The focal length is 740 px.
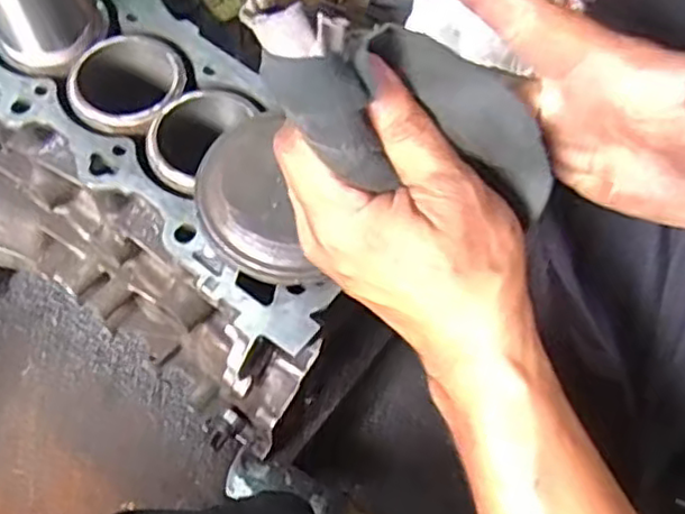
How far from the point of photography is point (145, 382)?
719 mm

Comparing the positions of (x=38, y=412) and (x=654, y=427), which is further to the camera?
(x=38, y=412)

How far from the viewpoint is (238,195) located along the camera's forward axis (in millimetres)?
478

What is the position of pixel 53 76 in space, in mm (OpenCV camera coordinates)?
(-218, -135, 540)

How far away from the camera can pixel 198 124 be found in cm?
56.8

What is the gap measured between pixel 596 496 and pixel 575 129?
13.8 centimetres

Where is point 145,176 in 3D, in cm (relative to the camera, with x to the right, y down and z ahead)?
(-13.8, -5.6, 50.5)

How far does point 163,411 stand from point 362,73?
529mm

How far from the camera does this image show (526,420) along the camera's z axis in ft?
0.931

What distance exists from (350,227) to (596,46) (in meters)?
0.104

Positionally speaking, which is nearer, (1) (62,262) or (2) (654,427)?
(2) (654,427)

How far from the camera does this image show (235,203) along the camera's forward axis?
0.476m

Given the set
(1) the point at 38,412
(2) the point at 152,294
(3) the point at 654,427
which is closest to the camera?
(3) the point at 654,427

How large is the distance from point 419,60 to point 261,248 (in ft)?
0.716

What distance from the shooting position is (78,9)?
21.22 inches

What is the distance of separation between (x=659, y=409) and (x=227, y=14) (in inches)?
20.98

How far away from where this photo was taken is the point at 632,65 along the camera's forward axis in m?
0.257

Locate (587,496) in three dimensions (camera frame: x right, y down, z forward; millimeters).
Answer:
(90, 89, 281)

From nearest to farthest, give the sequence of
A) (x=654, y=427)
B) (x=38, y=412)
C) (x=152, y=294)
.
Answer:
(x=654, y=427)
(x=152, y=294)
(x=38, y=412)

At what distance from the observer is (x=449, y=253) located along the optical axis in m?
0.275

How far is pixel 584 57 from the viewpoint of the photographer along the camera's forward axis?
0.853ft

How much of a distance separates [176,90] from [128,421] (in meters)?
0.338
